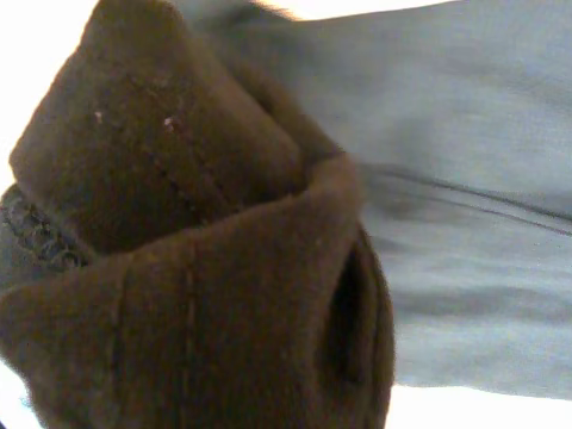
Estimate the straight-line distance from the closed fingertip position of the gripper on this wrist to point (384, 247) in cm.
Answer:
12.0

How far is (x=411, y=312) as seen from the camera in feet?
0.706

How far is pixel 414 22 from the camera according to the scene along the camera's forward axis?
0.161 metres

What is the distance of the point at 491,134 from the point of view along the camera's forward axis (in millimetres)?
175

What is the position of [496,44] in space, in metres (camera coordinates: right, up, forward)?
(0.087, 0.071, 0.161)

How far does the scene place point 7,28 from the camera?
0.584 feet

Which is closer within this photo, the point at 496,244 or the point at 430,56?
the point at 430,56

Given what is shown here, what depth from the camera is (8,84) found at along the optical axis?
0.617ft

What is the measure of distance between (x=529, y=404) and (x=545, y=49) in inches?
7.87

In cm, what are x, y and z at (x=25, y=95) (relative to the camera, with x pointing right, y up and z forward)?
(-13.0, 5.9, 19.0)

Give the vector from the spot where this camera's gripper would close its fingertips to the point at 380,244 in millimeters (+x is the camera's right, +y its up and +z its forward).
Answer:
(51, 18, 106)

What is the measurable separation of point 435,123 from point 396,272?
0.259ft

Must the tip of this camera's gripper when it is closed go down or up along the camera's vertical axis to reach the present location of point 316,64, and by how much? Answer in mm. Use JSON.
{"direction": "up", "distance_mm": 100}

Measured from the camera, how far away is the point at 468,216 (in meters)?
0.191

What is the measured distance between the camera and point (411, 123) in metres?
0.177

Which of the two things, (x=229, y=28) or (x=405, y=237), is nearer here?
(x=229, y=28)

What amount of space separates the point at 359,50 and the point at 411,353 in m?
0.168

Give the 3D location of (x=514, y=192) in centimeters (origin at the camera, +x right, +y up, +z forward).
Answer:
(10.8, 1.0, 18.4)

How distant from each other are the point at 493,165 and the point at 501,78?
0.038m

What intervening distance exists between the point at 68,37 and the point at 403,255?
0.636ft

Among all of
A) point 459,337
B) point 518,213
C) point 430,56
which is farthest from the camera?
point 459,337

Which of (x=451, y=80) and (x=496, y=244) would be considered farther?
(x=496, y=244)

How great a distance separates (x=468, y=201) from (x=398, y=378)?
117 mm

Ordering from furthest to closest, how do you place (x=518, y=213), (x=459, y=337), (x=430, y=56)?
1. (x=459, y=337)
2. (x=518, y=213)
3. (x=430, y=56)

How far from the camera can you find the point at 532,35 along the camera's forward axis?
158 mm

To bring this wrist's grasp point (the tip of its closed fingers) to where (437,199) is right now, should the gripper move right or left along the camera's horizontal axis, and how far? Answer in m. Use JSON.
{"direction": "right", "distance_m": 0.076}

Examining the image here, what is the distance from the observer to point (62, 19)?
174 millimetres
